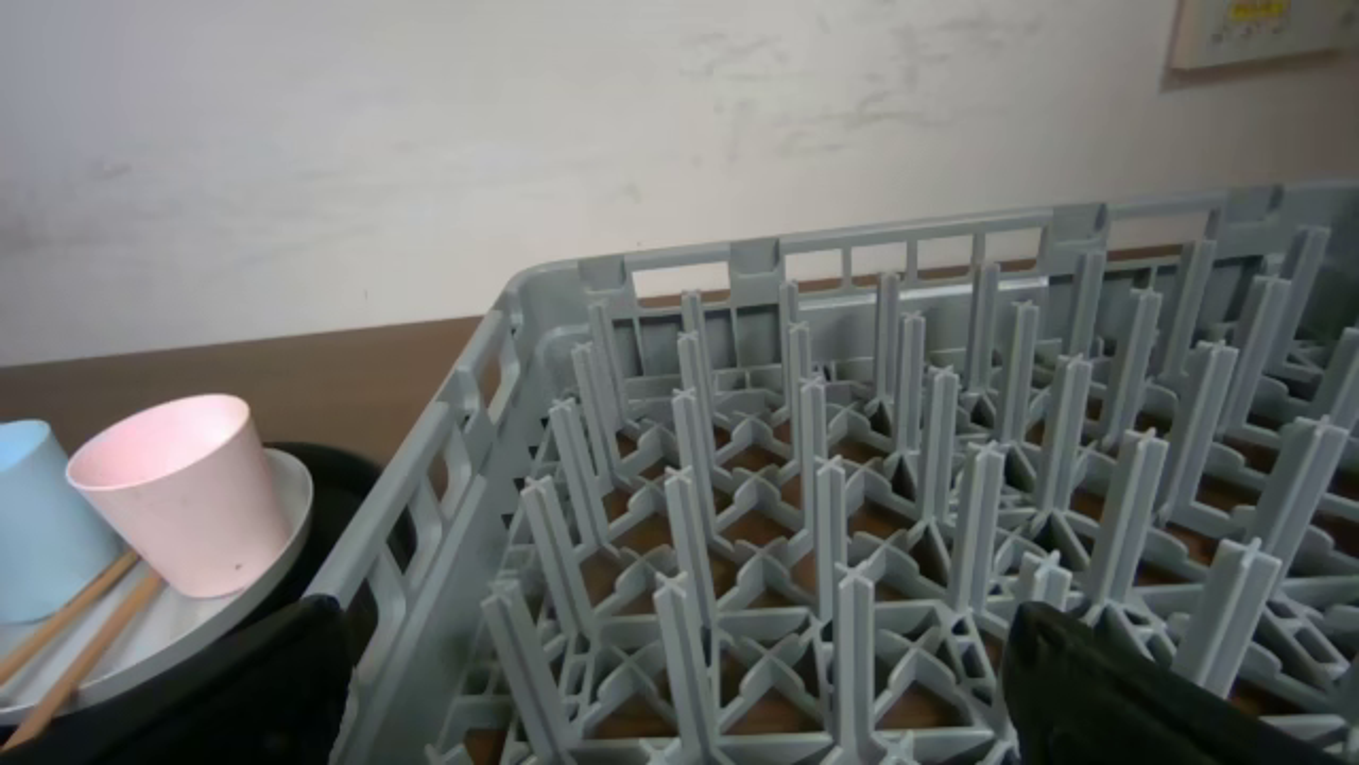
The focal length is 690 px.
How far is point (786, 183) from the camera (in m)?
0.57
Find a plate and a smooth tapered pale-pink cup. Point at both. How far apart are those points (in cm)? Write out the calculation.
Plate: at (181, 623), depth ≈ 34.0 cm
Smooth tapered pale-pink cup: at (139, 460), depth ≈ 33.7 cm
Gap in the image plane ≈ 8.4 cm
Depth gap = 34.0 − 33.7 = 0.3 cm
Straight-line distance = √(gap in the image plane² + depth gap²) = √(8.4² + 0.3²) = 8.4 cm
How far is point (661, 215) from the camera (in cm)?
58.8
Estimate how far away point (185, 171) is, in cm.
59.1
